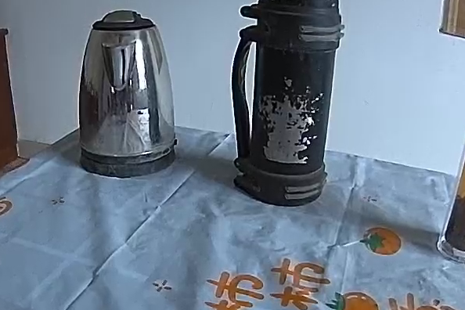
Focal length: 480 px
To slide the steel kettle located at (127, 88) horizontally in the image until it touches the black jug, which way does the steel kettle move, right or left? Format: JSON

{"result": "right"}

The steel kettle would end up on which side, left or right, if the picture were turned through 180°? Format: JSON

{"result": "right"}

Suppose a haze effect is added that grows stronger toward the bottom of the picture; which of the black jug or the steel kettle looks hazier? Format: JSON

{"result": "the steel kettle"}

